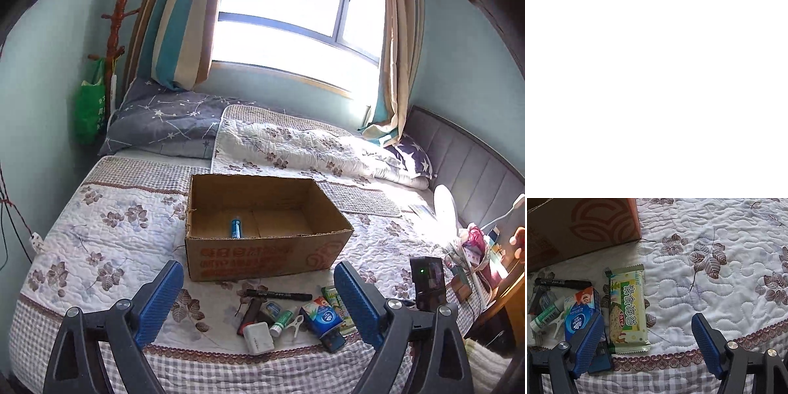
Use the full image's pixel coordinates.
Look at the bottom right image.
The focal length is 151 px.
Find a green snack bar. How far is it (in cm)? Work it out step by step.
Location: (629, 310)
Endpoints: (609, 311), (645, 307)
Apparent size = √((645 - 609)² + (311 - 307)²) = 36 px
Real size ≈ 4.7 cm
Distance from the camera = focal length × real size / apparent size = 151 × 4.7 / 36 = 19.7 cm
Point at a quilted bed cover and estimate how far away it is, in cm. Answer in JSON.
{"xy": [734, 227], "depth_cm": 22.1}
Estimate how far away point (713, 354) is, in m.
0.07
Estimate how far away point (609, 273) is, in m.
0.22
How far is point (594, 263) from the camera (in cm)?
23.7
